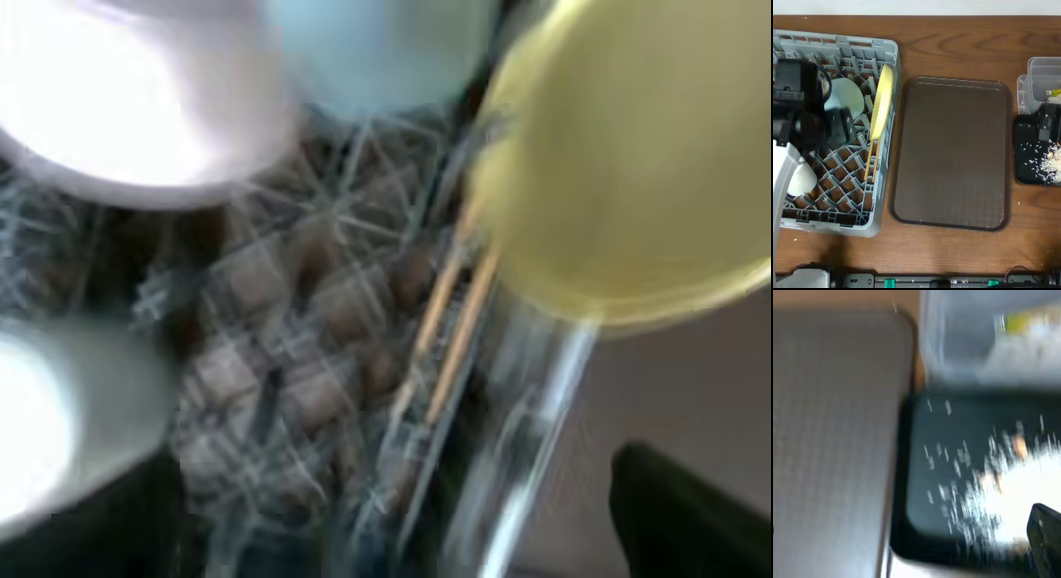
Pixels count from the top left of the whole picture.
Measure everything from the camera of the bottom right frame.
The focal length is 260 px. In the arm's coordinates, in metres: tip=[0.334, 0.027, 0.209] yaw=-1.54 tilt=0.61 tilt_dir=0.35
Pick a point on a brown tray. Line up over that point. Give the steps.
Brown tray: pixel (801, 426)
Where the gripper would land: (935, 488)
Gap right in the picture ≈ -0.175 m
Gap up in the picture ≈ 0.078 m
Picture right, in the arm's axes = (cos(yaw), sin(yaw)) = (cos(-1.54), sin(-1.54)) = (0.031, -1.000)
Picture up, in the arm's axes = (-sin(yaw), cos(yaw)) = (1.000, 0.031)
Move = gap right × picture right + gap up × picture up = -0.175 × (0.031, -1.000) + 0.078 × (1.000, 0.031) = (0.073, 0.177) m
Goal = tip + move = (0.334, 0.027) + (0.073, 0.177) = (0.407, 0.204) m
Length of the move = √(0.073² + 0.177²) = 0.191 m
Lined up already (within 0.02 m)? 0.191 ≥ 0.02, so no
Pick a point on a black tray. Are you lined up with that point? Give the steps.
Black tray: pixel (961, 490)
Where the gripper would land: (935, 488)
Gap right in the picture ≈ 0.030 m
Gap up in the picture ≈ -0.001 m
Picture right, in the arm's axes = (cos(yaw), sin(yaw)) = (cos(-1.54), sin(-1.54)) = (0.031, -1.000)
Picture up, in the arm's axes = (-sin(yaw), cos(yaw)) = (1.000, 0.031)
Move = gap right × picture right + gap up × picture up = 0.030 × (0.031, -1.000) + (-0.001) × (1.000, 0.031) = (0.000, -0.030) m
Goal = tip + move = (0.334, 0.027) + (0.000, -0.030) = (0.334, -0.003) m
Length of the move = √(0.000² + (-0.030)²) = 0.030 m
Lined up (within 0.02 m)? 0.030 ≥ 0.02, so no
